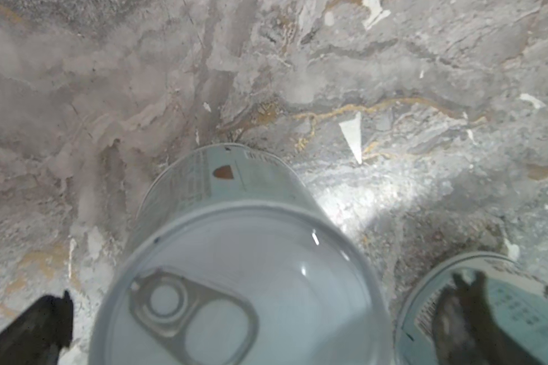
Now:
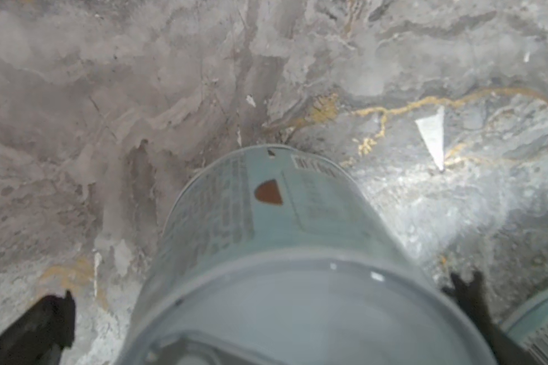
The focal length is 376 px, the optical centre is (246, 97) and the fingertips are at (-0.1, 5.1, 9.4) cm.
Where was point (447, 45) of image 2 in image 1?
[362, 64]
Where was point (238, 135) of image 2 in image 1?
[196, 135]
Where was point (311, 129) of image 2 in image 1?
[256, 130]
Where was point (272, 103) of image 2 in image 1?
[224, 109]
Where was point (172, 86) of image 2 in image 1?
[141, 94]
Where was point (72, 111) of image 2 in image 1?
[55, 114]
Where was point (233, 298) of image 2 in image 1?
[196, 239]
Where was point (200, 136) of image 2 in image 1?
[164, 136]
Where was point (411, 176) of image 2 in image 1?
[337, 169]
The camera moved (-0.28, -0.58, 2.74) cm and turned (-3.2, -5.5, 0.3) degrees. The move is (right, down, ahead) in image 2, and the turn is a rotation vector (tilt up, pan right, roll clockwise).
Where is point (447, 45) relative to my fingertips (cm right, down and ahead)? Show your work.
In image 1: (362, 64)
Lens distortion: small
Without the rotation = (362, 64) rotated by (3.2, 5.5, -0.3) degrees = (404, 40)
Disparity in x = 404 - 447 = -43 px
Pixels from centre = 404 - 246 = 158 px
Depth = (focal length * move right - pixels from centre * move ahead) / disparity = (376 * (-0.28) - 158 * 2.74) / (-43) = (-105.28 - 432.92) / (-43) = -538.2 / (-43) = 12.5 cm
Right of the camera = (x - centre x) * depth / focal length = (447 - 246) * 12.5 / 376 = 6.7 cm
Down from the camera = (y - centre y) * depth / focal length = (45 - 97) * 12.5 / 376 = -1.7 cm
Offset = (right, down, depth) - fingertips = (6.7, -1.7, 12.5) - (-0.1, 5.1, 9.4) = (6.8, -6.8, 3.1) cm
If I closed now, would that point be between the fingertips? no
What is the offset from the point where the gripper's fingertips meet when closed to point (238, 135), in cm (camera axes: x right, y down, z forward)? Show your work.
In image 1: (196, 135)
Lens distortion: small
Without the rotation = (196, 135) rotated by (3.2, 5.5, -0.3) degrees = (233, 114)
Disparity in y = 114 - 135 = -21 px
Pixels from centre = 114 - 97 = 17 px
Depth = (focal length * move down - pixels from centre * move ahead) / disparity = (376 * (-0.58) - 17 * 2.74) / (-21) = (-218.08 - 46.58) / (-21) = -264.66 / (-21) = 12.6 cm
Right of the camera = (x - centre x) * depth / focal length = (238 - 246) * 12.6 / 376 = -0.3 cm
Down from the camera = (y - centre y) * depth / focal length = (135 - 97) * 12.6 / 376 = 1.3 cm
Offset = (right, down, depth) - fingertips = (-0.3, 1.3, 12.6) - (-0.1, 5.1, 9.4) = (-0.2, -3.8, 3.2) cm
If I closed now, would that point be between the fingertips? no
